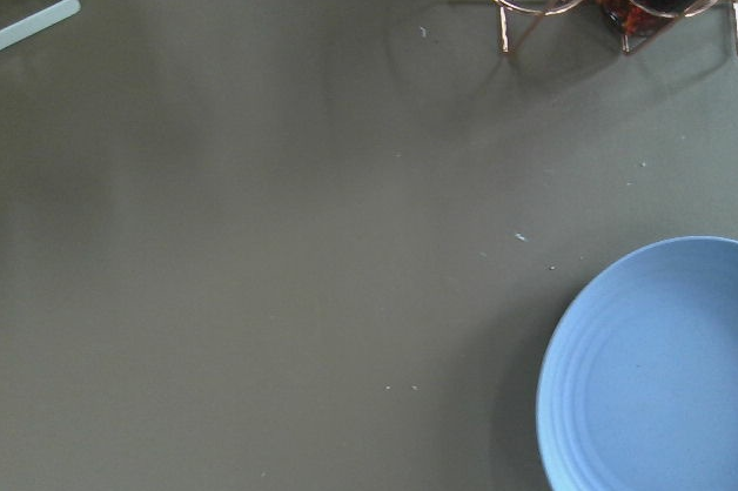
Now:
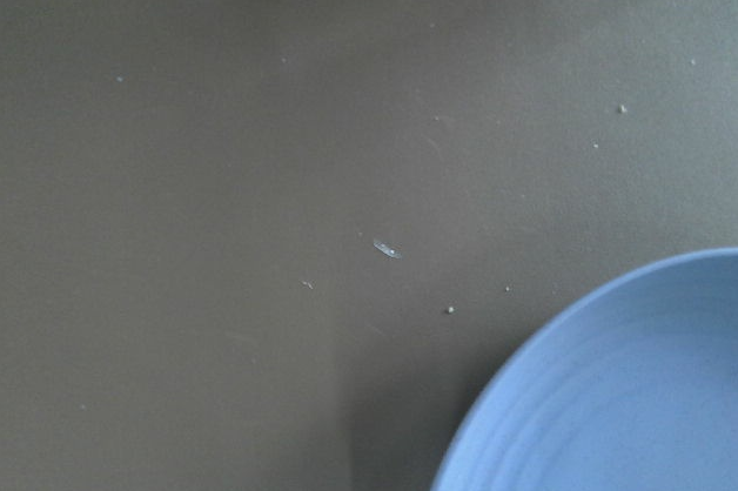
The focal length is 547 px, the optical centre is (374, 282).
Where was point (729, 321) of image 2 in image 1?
[698, 275]
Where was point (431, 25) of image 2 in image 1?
[543, 124]
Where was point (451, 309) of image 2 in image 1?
[552, 267]
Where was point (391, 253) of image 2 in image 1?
[523, 239]
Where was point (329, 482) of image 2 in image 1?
[492, 350]
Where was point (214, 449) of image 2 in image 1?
[439, 331]
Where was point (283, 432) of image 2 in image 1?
[471, 325]
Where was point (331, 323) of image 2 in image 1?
[494, 273]
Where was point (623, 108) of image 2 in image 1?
[643, 164]
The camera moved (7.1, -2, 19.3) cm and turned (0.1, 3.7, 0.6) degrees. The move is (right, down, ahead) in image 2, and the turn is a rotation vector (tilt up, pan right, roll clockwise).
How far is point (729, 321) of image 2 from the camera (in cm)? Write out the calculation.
Same point in image 1: (698, 275)
Lens distortion: small
With the camera's turn undone = (698, 275) rotated by (-0.1, -3.7, -0.6) degrees = (652, 273)
Disparity in x = 652 − 729 = -77 px
Pixels from centre = 652 − 374 = 278 px
Depth = (focal length × move right − pixels from centre × move ahead) ÷ disparity = (547 × 7.1 − 278 × 19.3) ÷ (-77) = (3883.7 − 5365.4) ÷ (-77) = -1481.7 ÷ (-77) = 19.2 cm
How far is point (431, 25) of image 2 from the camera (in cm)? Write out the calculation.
Same point in image 1: (543, 124)
Lens distortion: small
With the camera's turn undone = (543, 124) rotated by (-0.1, -3.7, -0.6) degrees = (503, 126)
Disparity in y = 126 − 25 = 101 px
Pixels from centre = 126 − 282 = -156 px
Depth = (focal length × move down − pixels from centre × move ahead) ÷ disparity = (547 × (-2) − (-156) × 19.3) ÷ 101 = (-1094 − (-3010.8)) ÷ 101 = 1916.8 ÷ 101 = 19.0 cm
